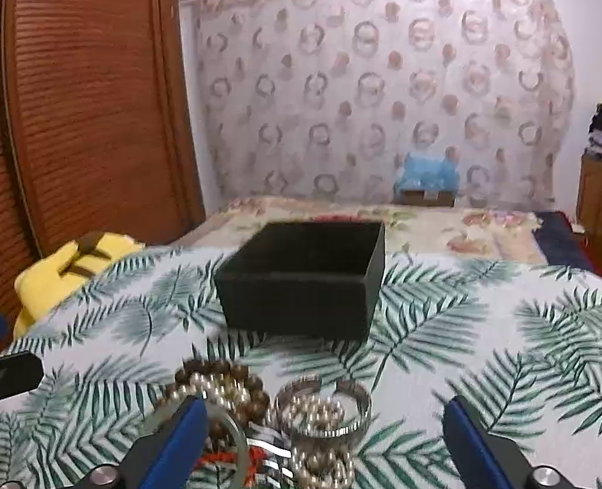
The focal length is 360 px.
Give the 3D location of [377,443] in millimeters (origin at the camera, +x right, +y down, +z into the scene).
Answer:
(45, 116, 188)

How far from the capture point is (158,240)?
1.356 metres

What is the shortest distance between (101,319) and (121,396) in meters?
0.151

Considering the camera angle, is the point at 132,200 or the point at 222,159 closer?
the point at 132,200

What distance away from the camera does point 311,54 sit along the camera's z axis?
6.557ft

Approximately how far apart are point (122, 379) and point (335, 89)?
2095mm

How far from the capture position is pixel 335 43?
1.938 m

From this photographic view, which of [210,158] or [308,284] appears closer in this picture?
[308,284]

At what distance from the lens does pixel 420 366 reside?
0.244 m

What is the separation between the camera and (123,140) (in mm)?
1147

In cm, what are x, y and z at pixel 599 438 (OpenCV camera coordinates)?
(19.1, 11.3, 14.7)

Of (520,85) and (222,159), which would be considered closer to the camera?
(520,85)

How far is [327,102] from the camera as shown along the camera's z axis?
2.087 meters

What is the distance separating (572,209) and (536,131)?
549 mm

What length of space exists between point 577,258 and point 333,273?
100.3 cm

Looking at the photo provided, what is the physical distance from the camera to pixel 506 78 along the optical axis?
1.686m

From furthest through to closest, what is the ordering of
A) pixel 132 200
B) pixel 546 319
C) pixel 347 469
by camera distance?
pixel 132 200
pixel 546 319
pixel 347 469

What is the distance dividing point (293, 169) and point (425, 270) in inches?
79.45

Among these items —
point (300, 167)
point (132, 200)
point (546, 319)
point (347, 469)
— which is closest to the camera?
point (347, 469)

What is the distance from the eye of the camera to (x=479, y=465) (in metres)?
0.070

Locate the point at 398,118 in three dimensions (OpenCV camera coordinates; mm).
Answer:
(558, -763, 2017)

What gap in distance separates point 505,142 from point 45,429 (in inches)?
89.02

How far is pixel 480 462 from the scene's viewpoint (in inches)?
2.77
